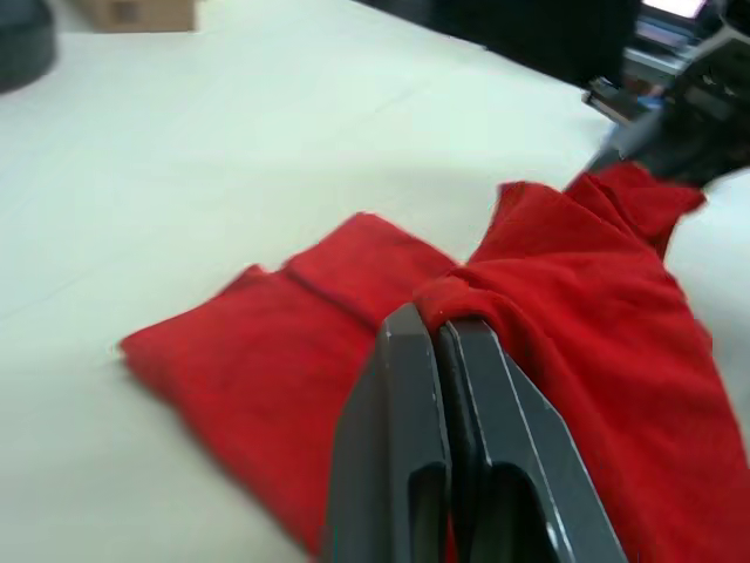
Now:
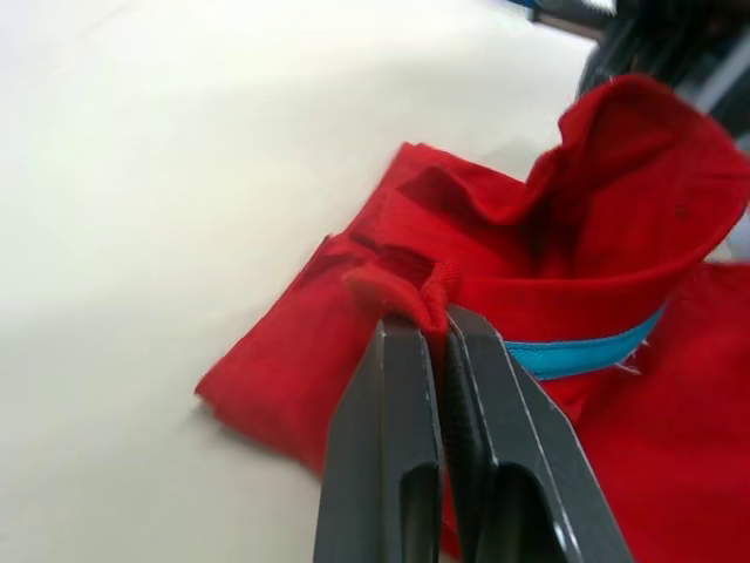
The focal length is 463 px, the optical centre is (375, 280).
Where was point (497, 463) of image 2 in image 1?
on the gripper
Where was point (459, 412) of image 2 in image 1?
on the gripper
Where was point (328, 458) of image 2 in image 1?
on the gripper
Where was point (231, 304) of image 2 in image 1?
hidden
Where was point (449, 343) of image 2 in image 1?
on the gripper
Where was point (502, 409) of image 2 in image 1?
on the gripper
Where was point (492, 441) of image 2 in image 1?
on the gripper
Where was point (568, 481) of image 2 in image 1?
on the gripper
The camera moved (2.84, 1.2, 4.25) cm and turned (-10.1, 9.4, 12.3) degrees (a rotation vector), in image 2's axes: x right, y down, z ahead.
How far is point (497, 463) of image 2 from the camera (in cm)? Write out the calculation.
Match in image 1: it moves with the camera, so can't triangulate
Depth by eye ≈ 5.8 cm
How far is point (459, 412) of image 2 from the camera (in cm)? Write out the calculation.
Match in image 1: it moves with the camera, so can't triangulate
Depth by eye ≈ 6.7 cm
